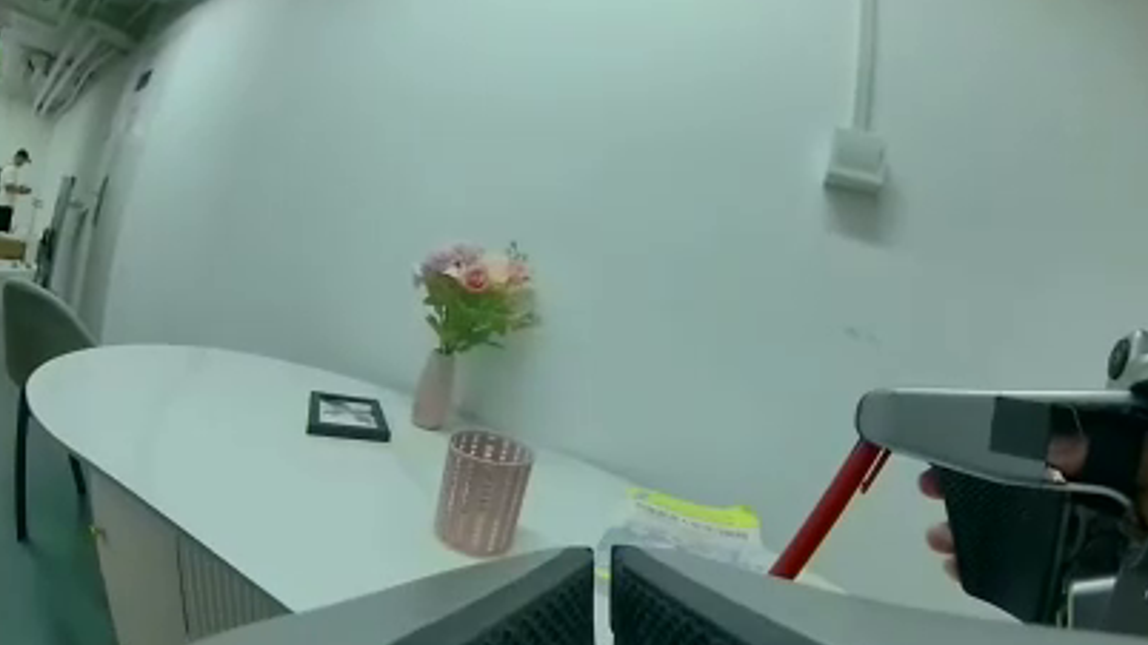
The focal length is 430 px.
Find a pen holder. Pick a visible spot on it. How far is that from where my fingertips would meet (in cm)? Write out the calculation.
Where the fingertips would meet: pixel (632, 539), depth ≈ 11.0 cm
Pen holder: pixel (481, 495), depth ≈ 37.7 cm
Forward = object depth - fingertip depth = 37.7 - 11.0 = 26.7 cm
Right of the fingertips ≈ -12.0 cm
Down from the fingertips ≈ 8.9 cm
Total distance = √(forward² + right² + down²) = √(26.7² + (-12.0)² + 8.9²) = 30.6 cm
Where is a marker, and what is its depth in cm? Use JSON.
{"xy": [826, 512], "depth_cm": 17.1}
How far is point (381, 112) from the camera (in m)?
0.937
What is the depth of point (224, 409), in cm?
48.9
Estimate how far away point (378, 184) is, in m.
0.920
